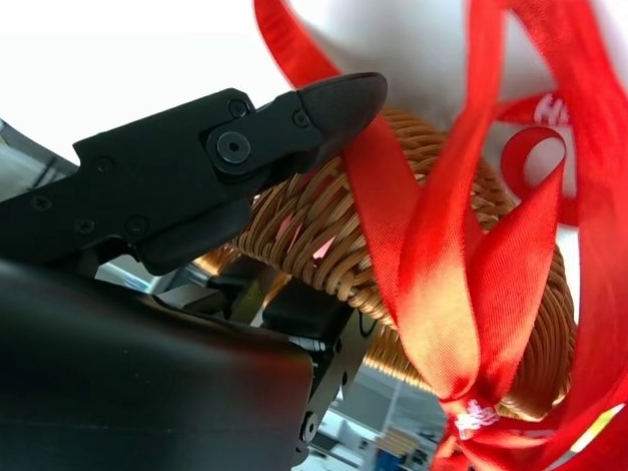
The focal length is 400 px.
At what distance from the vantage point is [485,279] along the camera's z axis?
10.8cm

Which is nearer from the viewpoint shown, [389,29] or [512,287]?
[512,287]

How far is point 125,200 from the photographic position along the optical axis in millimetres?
72

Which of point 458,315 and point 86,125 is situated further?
point 86,125

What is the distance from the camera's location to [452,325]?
0.335 feet

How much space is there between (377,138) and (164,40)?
0.137 m

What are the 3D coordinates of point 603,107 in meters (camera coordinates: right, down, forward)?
(0.096, -0.042, 0.129)

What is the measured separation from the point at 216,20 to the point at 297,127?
0.114 m

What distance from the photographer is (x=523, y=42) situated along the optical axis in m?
0.130

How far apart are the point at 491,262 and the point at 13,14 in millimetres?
283

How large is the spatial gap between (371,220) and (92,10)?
0.186m

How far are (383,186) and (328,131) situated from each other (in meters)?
0.029

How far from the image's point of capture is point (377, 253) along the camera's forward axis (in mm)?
112

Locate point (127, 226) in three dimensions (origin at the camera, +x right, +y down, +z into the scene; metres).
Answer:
(-0.034, -0.002, 0.071)

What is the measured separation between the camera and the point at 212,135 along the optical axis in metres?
0.080

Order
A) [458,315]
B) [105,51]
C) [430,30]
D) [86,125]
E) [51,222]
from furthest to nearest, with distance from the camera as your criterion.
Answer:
[86,125], [105,51], [430,30], [458,315], [51,222]

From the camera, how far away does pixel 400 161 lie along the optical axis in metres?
0.115

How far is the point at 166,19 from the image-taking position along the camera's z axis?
0.591ft

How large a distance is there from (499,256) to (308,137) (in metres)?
0.063

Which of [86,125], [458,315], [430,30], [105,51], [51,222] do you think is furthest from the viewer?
[86,125]

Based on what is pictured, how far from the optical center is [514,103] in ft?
0.480

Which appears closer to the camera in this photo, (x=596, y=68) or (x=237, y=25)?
(x=596, y=68)

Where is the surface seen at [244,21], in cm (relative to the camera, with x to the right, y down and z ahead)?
(-2.9, -9.0, 16.5)
